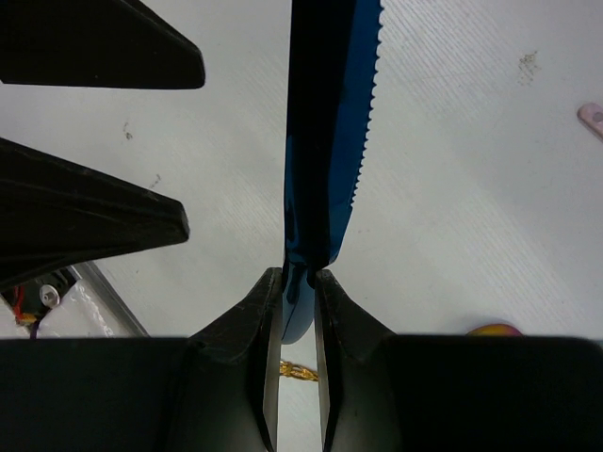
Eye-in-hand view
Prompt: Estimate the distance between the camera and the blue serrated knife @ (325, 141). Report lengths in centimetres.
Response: Roughly 8.9 cm

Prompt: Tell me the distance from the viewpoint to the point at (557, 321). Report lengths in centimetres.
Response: Roughly 29.4 cm

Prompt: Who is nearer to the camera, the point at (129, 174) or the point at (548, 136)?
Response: The point at (548, 136)

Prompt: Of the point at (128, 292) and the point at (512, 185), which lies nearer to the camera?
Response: The point at (512, 185)

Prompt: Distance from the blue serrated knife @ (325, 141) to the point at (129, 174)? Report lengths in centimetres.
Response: Roughly 34.5 cm

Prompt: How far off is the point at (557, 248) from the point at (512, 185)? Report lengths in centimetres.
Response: Roughly 5.9 cm

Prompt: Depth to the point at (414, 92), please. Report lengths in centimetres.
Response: Roughly 29.2 cm

